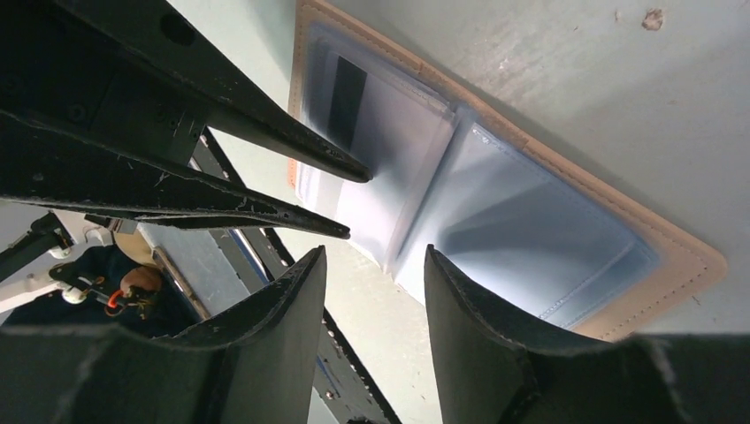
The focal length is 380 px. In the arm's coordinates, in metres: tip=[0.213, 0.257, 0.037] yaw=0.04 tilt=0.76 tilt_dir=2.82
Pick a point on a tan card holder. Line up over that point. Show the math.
Tan card holder: pixel (691, 269)
Spot straight below the gripper: (405, 231)
Gap right in the image ≈ 0.088 m
Gap up in the image ≈ 0.032 m (measured in the arm's xy plane; from this camera angle, the point appears below the landing spot)
Image right, in the arm's axes = (cos(yaw), sin(yaw)) = (cos(0.04), sin(0.04)) = (0.999, 0.040)
Image up, in the arm's axes = (-sin(yaw), cos(yaw)) = (-0.040, 0.999)
Move = gap right × image right + gap up × image up = 0.088 × (0.999, 0.040) + 0.032 × (-0.040, 0.999) = (0.087, 0.035) m
Target = tip + move = (0.213, 0.257) + (0.087, 0.035) = (0.300, 0.292) m
Length of the move = √(0.087² + 0.035²) = 0.094 m
Lined up already (within 0.02 m)? 0.094 ≥ 0.02, so no
